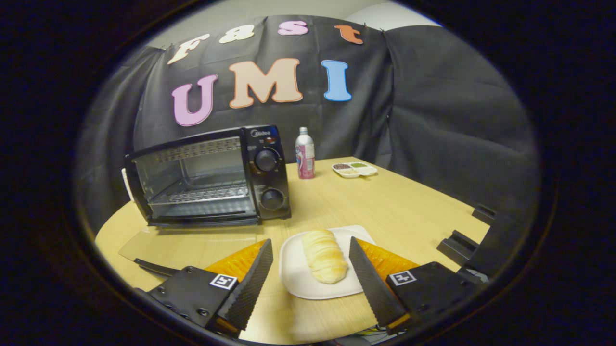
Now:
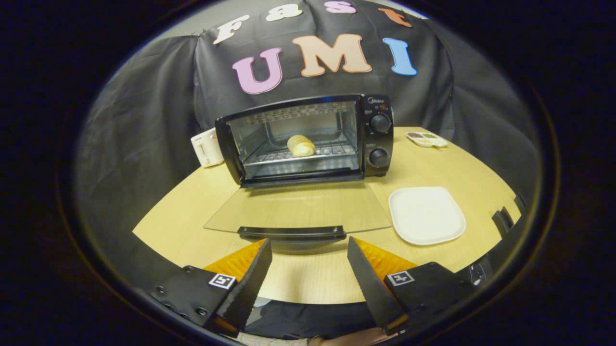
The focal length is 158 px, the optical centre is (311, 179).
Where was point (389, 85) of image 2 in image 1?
[319, 113]
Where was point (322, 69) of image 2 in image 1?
[251, 100]
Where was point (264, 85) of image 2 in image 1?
[195, 116]
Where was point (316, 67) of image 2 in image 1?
[246, 97]
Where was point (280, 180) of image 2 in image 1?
[182, 223]
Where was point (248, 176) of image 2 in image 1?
[155, 215]
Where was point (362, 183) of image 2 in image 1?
[260, 228]
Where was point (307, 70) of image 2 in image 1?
[236, 102]
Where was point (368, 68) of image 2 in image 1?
[299, 96]
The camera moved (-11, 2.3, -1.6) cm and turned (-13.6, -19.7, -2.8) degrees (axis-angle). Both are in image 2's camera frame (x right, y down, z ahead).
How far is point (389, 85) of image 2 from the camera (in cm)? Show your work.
Same point in image 1: (319, 113)
Lens distortion: too large to triangulate
Depth by eye: about 58.9 cm
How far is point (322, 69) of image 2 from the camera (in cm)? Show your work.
Same point in image 1: (251, 100)
Lens distortion: too large to triangulate
Depth by eye: about 57.4 cm
